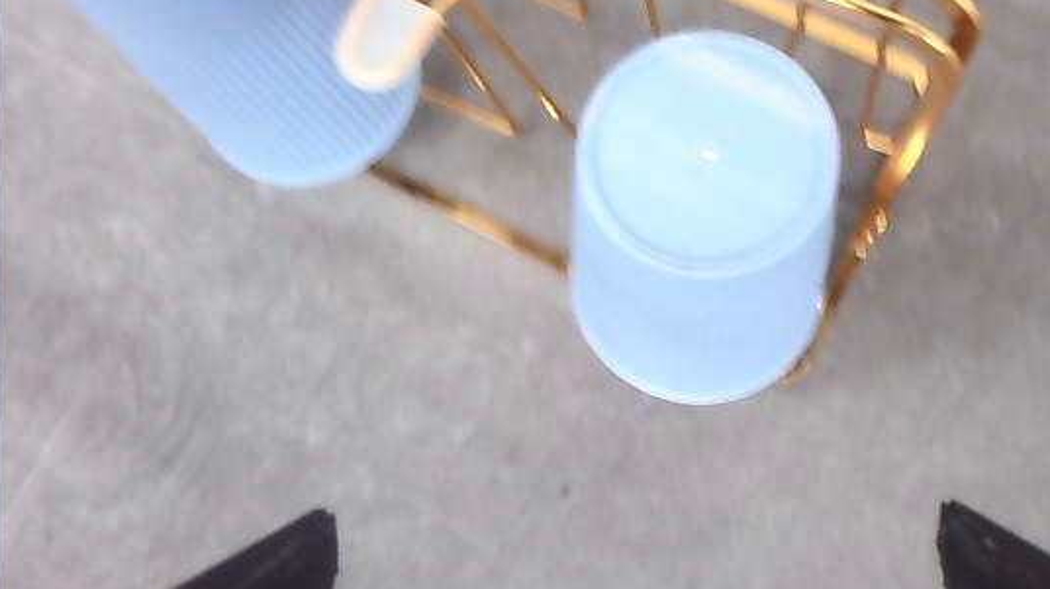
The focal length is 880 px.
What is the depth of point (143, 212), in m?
0.361
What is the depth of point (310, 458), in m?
0.339
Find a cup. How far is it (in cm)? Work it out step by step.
Location: (708, 151)
Edges: (574, 201), (830, 233)
Span in pixels = √((830 - 574)² + (233 - 201)²) = 258 px
Real span ≈ 5.7 cm
Depth = focal length × real span / span in pixels = 880 × 5.7 / 258 = 19.4 cm
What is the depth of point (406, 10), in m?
0.204
